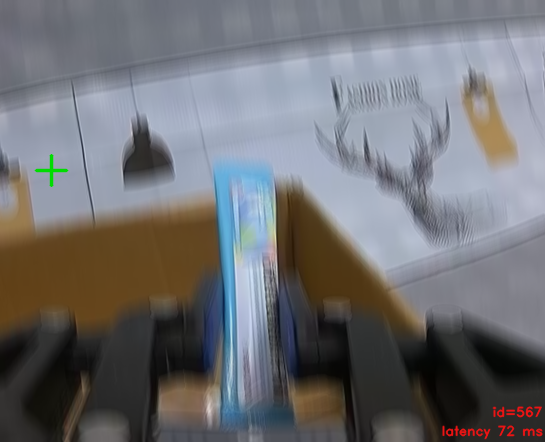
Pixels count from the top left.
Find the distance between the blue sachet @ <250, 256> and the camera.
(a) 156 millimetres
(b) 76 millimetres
(a)
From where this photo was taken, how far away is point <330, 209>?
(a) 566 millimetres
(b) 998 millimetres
(a)
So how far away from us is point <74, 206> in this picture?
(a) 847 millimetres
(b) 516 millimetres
(b)
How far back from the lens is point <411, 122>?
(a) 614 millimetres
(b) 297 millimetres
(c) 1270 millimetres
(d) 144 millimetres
(a)
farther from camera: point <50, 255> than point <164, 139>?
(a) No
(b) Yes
(a)
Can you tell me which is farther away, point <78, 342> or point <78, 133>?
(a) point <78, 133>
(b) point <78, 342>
(a)
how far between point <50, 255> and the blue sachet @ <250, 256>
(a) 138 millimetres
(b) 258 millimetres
(b)
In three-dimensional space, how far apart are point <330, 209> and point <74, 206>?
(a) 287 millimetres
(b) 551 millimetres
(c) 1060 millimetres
(a)
